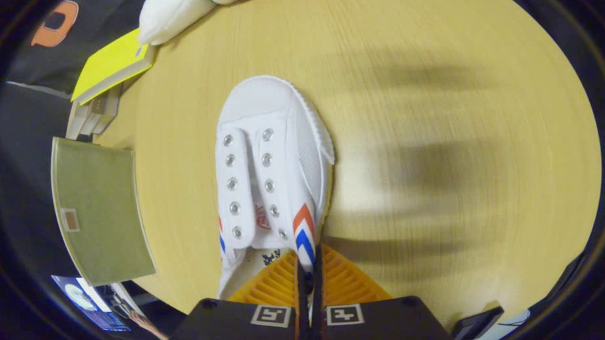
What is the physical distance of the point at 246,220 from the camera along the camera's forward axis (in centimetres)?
13.5

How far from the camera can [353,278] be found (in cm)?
9.9

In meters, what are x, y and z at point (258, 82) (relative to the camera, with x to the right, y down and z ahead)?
(-0.038, -0.084, 0.163)

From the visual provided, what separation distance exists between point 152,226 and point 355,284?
11.93 inches

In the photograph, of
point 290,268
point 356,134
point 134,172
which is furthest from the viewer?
point 134,172

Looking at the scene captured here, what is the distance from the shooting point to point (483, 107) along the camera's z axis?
4.19 inches

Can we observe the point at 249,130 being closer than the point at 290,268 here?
No

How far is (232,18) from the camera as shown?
21.5 cm

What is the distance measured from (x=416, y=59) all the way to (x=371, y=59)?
38mm

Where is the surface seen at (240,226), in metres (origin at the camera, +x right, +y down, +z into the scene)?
(-0.042, 0.044, 0.135)

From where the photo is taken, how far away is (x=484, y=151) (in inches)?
4.18

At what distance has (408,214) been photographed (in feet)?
0.414

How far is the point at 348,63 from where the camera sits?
0.151 m

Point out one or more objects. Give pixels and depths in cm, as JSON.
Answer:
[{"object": "white shoe", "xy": [268, 183], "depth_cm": 14.2}]

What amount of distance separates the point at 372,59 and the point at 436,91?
2.34 inches

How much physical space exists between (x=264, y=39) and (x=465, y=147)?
22.7cm

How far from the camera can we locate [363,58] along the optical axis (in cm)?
14.6

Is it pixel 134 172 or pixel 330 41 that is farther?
pixel 134 172
